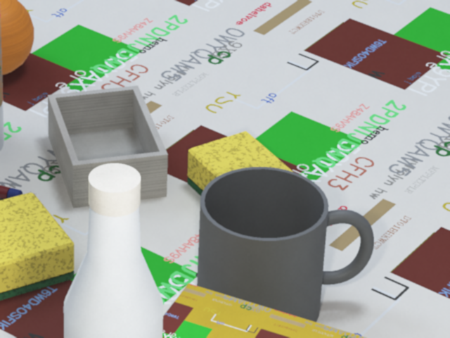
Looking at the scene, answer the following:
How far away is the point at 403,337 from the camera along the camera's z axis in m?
1.367

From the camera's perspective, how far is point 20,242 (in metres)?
1.388

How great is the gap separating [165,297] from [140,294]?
25.7cm

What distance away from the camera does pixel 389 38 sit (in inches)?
67.55

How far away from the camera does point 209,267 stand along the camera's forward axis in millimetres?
1340

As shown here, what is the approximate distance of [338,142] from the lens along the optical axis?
1573mm

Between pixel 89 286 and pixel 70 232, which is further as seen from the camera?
pixel 70 232

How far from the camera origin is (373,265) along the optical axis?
1436 millimetres

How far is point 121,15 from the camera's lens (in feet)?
5.681

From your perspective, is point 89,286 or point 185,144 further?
point 185,144

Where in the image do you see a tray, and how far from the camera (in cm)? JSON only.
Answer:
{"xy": [105, 139], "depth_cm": 155.8}

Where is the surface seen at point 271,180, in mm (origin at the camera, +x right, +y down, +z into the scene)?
(33, 8, 1379)

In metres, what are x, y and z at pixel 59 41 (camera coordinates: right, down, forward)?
(-0.145, -0.112, 1.689)

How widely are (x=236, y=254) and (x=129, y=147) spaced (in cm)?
26.1

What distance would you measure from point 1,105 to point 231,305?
13.57 inches

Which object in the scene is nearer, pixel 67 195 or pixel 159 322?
pixel 159 322

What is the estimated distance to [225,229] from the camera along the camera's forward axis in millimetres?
1312

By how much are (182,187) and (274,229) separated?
0.132 m
